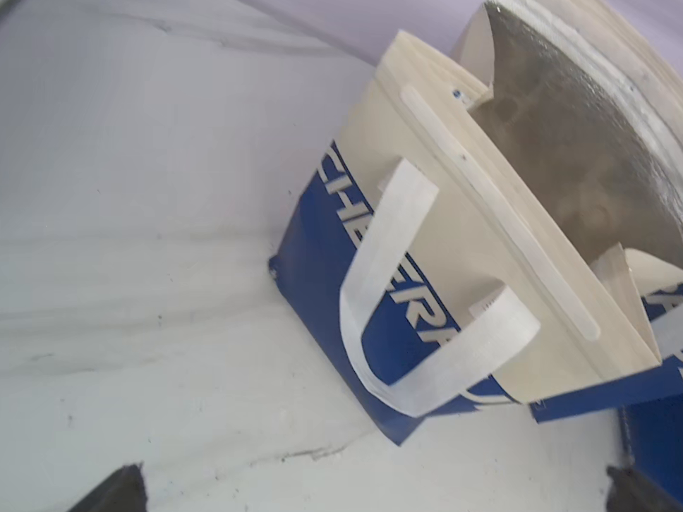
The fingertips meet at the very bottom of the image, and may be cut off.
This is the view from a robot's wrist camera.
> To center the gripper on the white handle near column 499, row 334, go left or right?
From what I can see, right.
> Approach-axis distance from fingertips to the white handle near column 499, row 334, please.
0.128 m more.
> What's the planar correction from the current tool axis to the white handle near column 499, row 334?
It's 0.059 m to the right and 0.064 m down.
